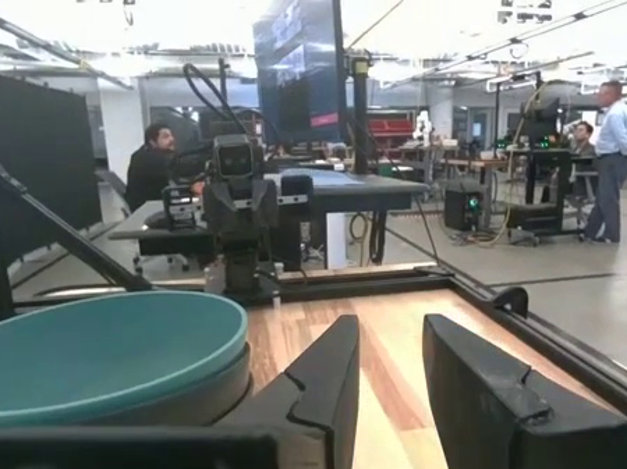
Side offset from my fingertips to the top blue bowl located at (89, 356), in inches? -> 6.7 inches to the left
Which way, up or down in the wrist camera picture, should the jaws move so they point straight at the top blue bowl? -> Down
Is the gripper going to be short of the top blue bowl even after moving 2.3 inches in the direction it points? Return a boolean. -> True
